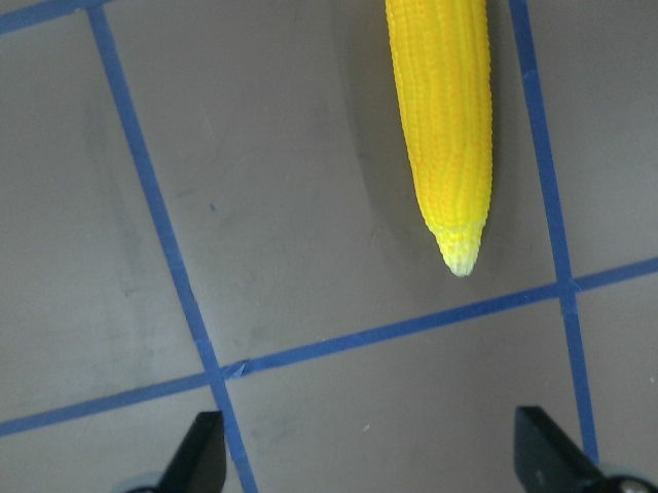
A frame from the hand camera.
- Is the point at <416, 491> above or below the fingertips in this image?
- below
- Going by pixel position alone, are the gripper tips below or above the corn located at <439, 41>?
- below
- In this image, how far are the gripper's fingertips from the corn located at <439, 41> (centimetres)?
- 18 centimetres
